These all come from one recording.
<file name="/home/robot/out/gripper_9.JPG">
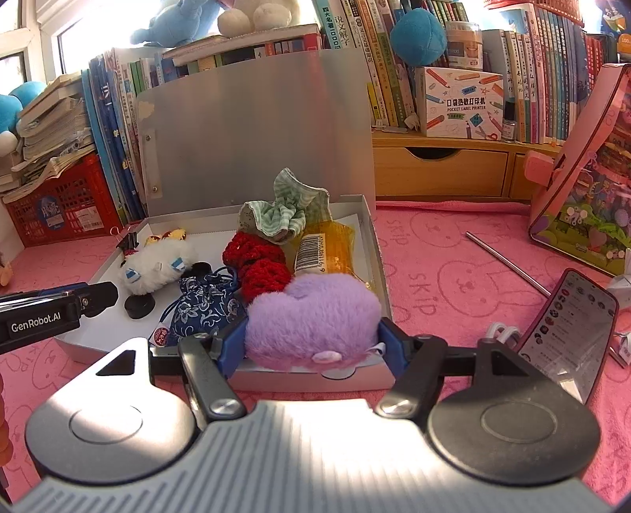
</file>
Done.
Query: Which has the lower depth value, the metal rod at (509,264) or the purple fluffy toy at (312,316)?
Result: The purple fluffy toy sits closer.
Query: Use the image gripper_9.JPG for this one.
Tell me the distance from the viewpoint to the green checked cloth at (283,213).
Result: Its depth is about 9.8 inches.
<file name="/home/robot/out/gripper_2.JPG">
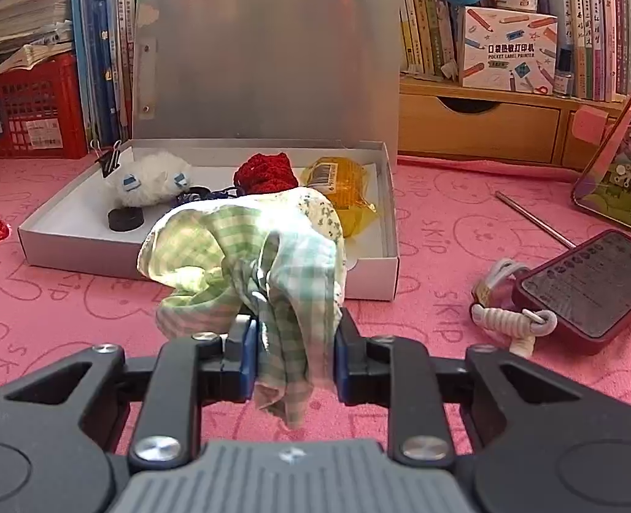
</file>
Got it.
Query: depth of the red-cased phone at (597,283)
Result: Close to 11.2 inches.
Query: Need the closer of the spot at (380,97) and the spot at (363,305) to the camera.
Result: Closer: the spot at (363,305)
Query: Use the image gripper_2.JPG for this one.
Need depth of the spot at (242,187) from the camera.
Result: The camera is 15.2 inches from the spot at (242,187).
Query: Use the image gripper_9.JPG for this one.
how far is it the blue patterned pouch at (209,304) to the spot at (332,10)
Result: That's roughly 15.5 inches.
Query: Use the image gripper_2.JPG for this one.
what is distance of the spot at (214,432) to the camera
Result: The camera is 8.6 inches from the spot at (214,432).
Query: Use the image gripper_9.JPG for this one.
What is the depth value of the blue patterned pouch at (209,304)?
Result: 8.5 inches or so.
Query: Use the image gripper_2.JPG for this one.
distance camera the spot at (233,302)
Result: I'd say 5.3 inches.
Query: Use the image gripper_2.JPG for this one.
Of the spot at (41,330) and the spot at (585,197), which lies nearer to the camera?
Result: Pretty sure it's the spot at (41,330).
